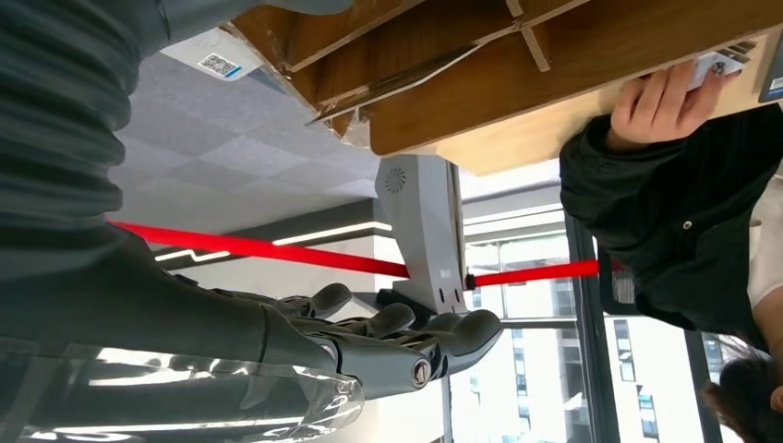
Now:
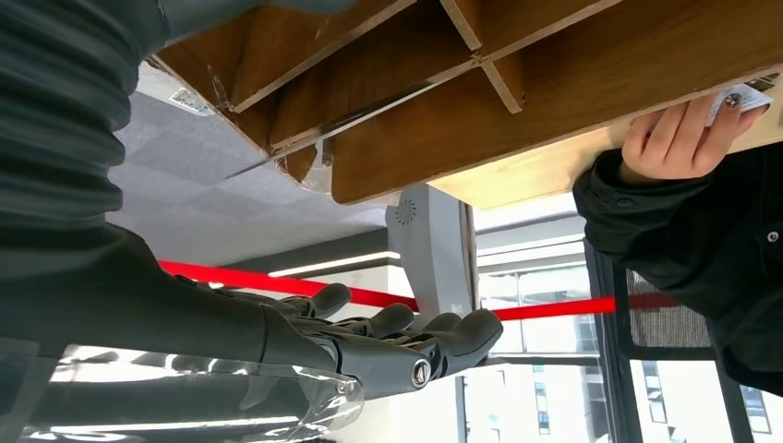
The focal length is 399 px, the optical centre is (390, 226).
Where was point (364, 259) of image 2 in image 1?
[349, 230]
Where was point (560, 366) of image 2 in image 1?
[539, 330]
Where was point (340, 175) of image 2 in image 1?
[378, 130]
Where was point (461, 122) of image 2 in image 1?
[493, 81]
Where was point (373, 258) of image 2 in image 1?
[359, 229]
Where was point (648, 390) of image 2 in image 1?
[619, 352]
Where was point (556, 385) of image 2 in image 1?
[534, 349]
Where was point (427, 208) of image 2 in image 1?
[417, 176]
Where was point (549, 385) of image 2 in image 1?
[527, 349]
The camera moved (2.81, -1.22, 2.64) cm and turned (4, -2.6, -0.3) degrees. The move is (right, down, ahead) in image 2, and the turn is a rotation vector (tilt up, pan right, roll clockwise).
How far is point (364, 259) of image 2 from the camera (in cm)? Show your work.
In image 1: (349, 230)
Lens distortion: small
With the camera's turn undone = (349, 230) rotated by (-4, 2.6, 0.3) degrees = (367, 258)
Disparity in x = 367 − 364 = 3 px, too small to triangulate
Depth by eye ≈ 340.1 cm
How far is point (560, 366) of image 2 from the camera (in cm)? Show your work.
In image 1: (539, 330)
Lens distortion: small
With the camera's turn undone = (539, 330) rotated by (-4, 2.6, 0.3) degrees = (563, 363)
Disparity in x = 563 − 560 = 3 px, too small to triangulate
Depth by eye ≈ 337.1 cm
